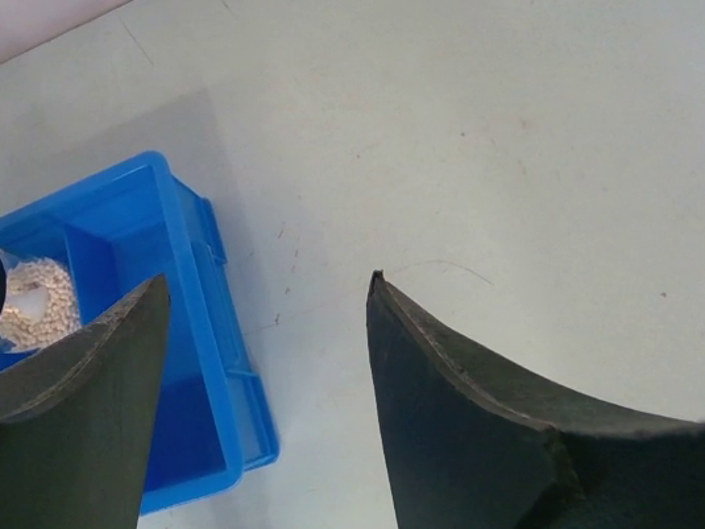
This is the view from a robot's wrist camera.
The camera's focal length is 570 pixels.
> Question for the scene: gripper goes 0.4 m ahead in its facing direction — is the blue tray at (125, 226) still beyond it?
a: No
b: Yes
a
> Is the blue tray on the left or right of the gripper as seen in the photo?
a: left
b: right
a
